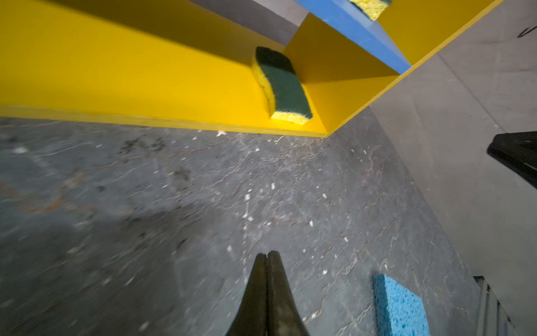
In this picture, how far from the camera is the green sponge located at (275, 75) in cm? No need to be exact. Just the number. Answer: 26
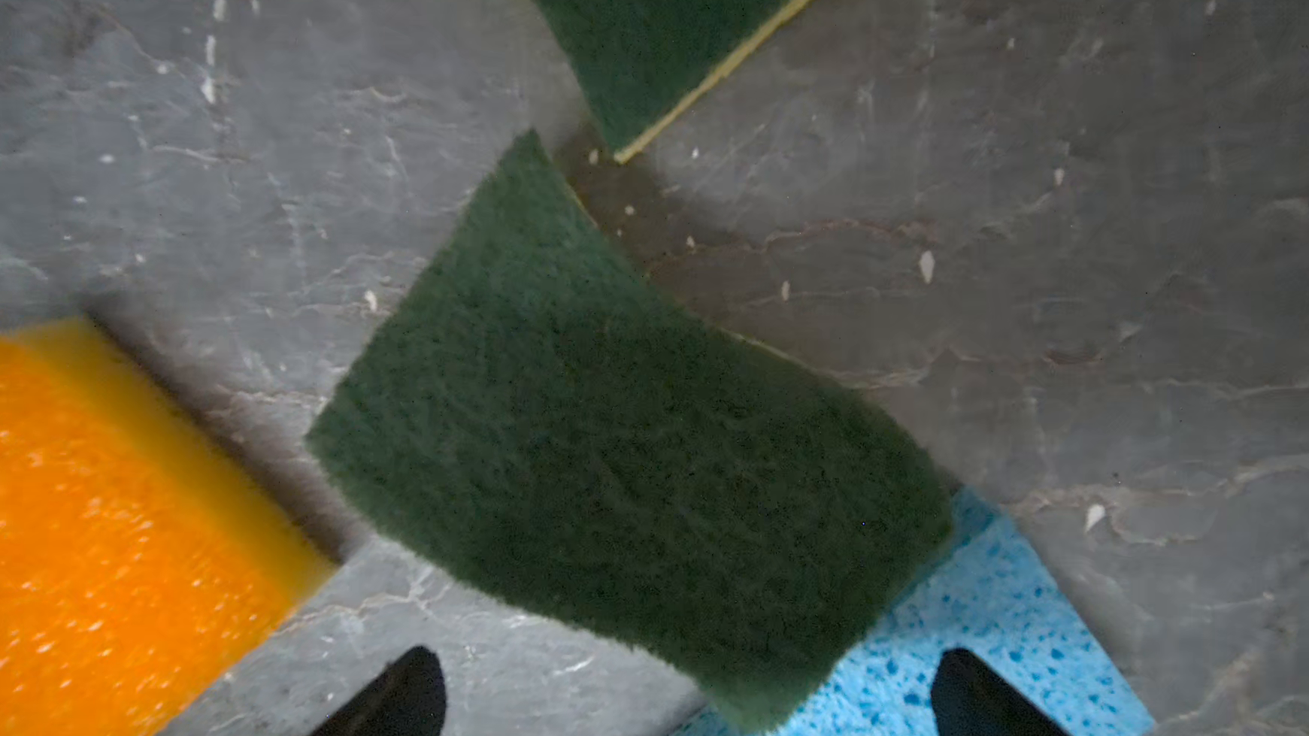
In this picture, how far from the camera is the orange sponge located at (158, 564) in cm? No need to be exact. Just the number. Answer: 9
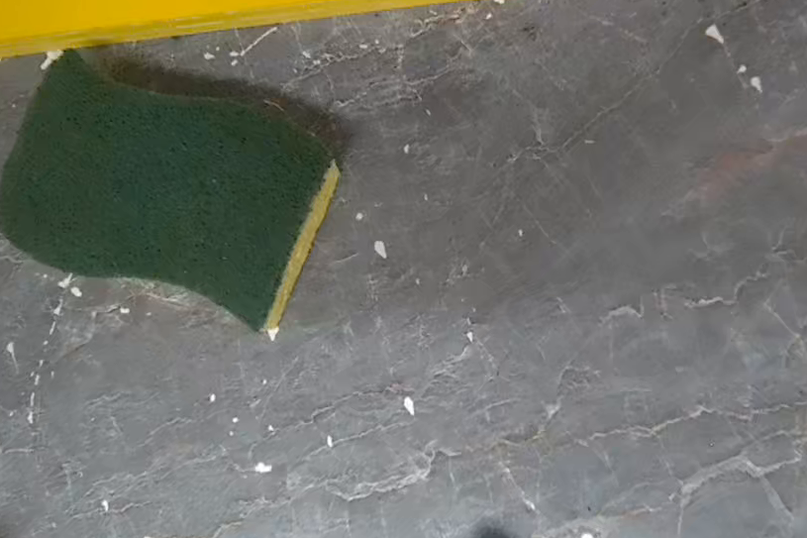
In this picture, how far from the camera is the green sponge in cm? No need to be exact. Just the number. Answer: 24
